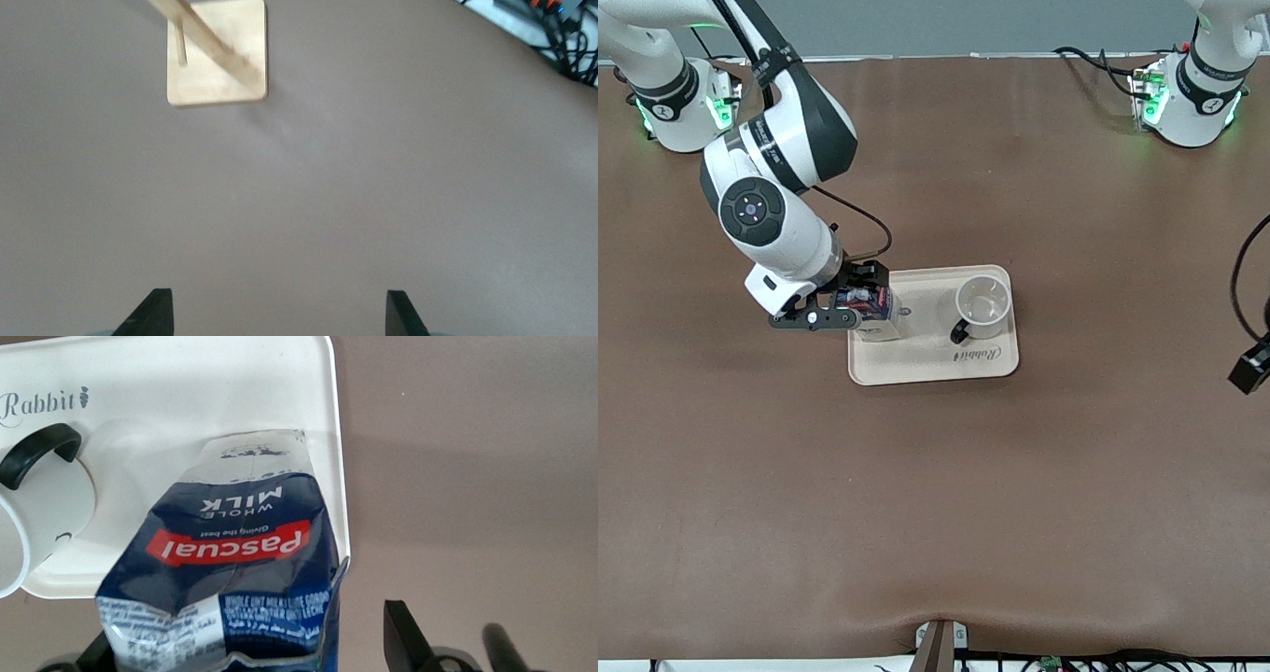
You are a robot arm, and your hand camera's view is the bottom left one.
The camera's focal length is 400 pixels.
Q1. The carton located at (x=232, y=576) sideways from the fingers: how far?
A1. Probably 6 millimetres left.

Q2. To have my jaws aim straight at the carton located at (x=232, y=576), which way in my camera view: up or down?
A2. I'd say up.

